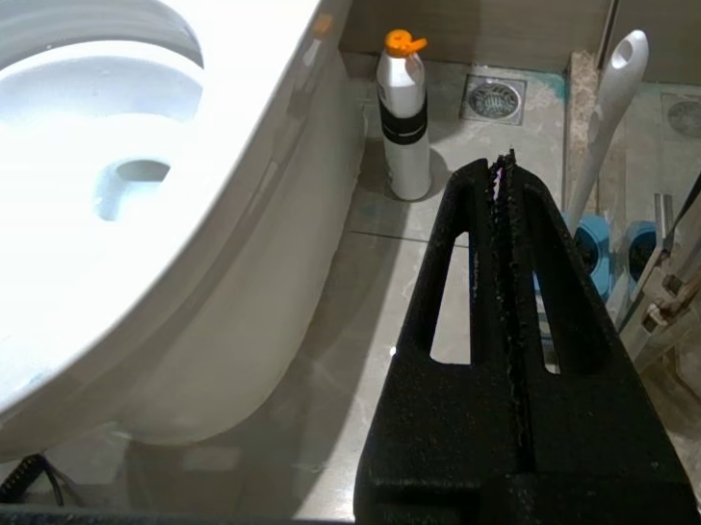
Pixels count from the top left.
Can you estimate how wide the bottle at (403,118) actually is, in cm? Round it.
6 centimeters

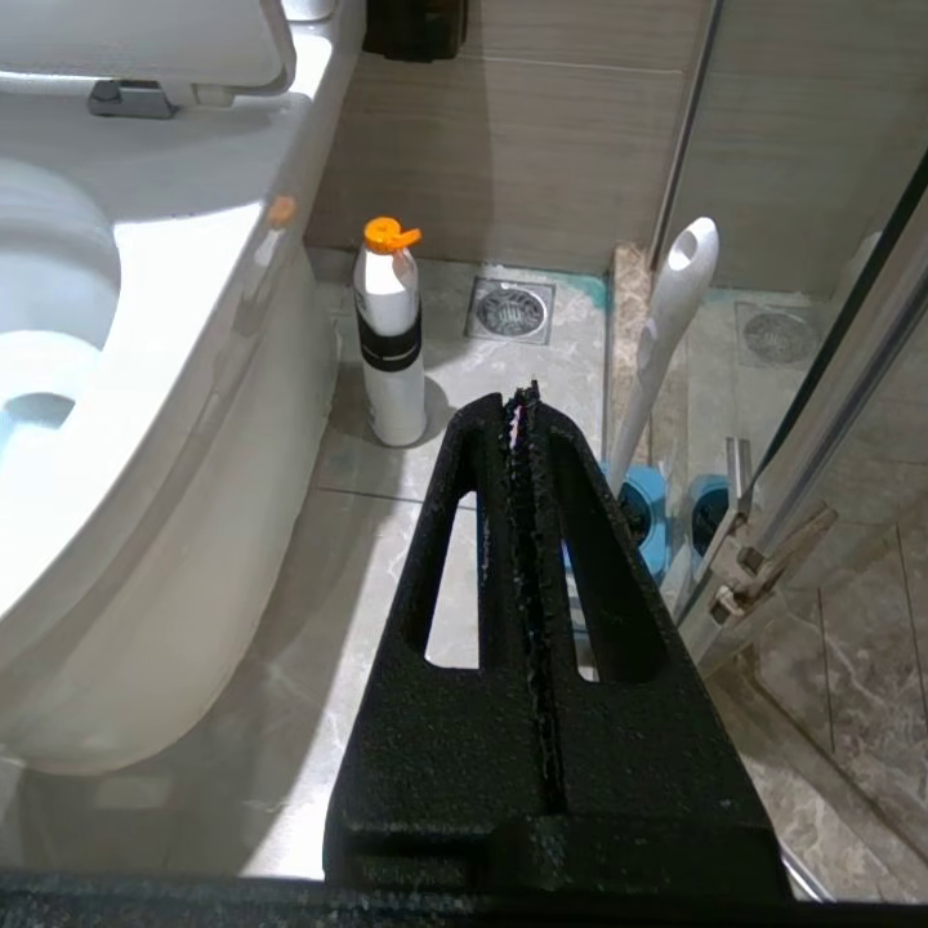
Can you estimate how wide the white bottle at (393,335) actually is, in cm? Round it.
6 centimeters

